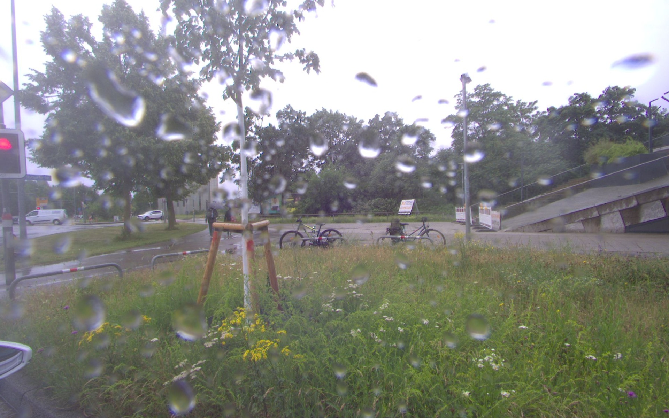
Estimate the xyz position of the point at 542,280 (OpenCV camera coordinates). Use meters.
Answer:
(2.85, 0.86, 4.70)

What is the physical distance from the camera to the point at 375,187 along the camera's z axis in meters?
42.8

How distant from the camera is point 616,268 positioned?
205 inches

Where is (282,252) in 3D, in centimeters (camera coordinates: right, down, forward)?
(-134, 90, 870)

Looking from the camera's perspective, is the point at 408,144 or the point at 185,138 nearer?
the point at 185,138

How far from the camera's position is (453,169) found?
138ft

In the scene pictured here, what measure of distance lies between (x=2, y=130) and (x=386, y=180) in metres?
40.9

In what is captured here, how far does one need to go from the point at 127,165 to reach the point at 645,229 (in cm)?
2264

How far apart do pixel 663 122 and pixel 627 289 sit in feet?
143

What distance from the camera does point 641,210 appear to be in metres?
12.5

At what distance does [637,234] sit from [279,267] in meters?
13.4

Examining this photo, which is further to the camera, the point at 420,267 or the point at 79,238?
the point at 79,238

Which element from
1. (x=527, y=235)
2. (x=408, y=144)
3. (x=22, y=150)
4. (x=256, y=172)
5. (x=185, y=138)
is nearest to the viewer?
(x=22, y=150)

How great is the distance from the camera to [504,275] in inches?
188

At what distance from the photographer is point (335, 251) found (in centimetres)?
762

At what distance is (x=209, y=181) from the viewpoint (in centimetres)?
2946

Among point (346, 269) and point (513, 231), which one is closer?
point (346, 269)

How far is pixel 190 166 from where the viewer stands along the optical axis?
24502mm

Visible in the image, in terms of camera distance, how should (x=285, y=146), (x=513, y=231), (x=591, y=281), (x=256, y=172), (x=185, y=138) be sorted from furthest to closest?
(x=285, y=146) → (x=256, y=172) → (x=185, y=138) → (x=513, y=231) → (x=591, y=281)

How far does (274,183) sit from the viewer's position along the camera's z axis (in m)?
47.9

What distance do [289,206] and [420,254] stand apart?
1435 inches

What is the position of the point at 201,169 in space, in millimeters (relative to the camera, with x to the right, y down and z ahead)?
(-9947, -3334, 25597)

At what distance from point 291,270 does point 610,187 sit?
1756 cm
